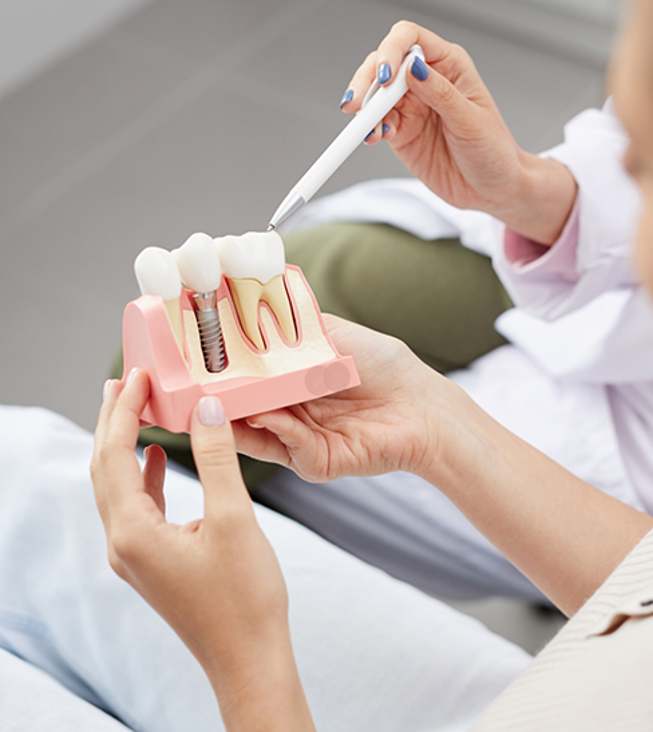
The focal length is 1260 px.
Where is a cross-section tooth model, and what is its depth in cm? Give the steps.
Pixel: (228, 331)
Edges: (129, 304), (353, 366)
Apparent span = √((353 - 129)² + (366 - 304)²) = 232 px
Real span ≈ 9.7 cm
Depth = focal length × real span / apparent span = 1260 × 9.7 / 232 = 52.7 cm
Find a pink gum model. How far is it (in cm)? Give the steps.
Pixel: (233, 392)
Edges: (126, 357), (356, 384)
Apparent span = √((356 - 126)² + (384 - 357)²) = 232 px
Real span ≈ 9.3 cm
Depth = focal length × real span / apparent span = 1260 × 9.3 / 232 = 50.5 cm
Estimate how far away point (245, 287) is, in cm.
53.2
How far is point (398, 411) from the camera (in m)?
0.548
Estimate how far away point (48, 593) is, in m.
0.573
